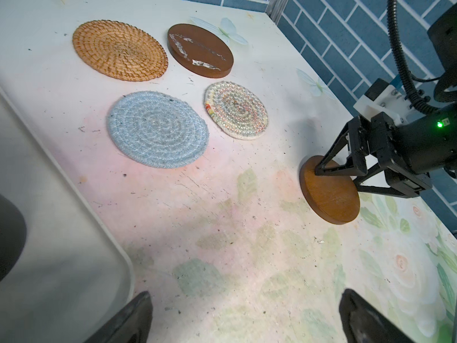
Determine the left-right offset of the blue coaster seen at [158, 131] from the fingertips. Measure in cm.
I need to move sideways to line up with the blue coaster seen at [158, 131], and the move is 9.8 centimeters to the left.
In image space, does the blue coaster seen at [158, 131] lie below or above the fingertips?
In the photo, the blue coaster seen at [158, 131] is above the fingertips.
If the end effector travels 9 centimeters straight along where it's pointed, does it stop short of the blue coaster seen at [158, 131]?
yes
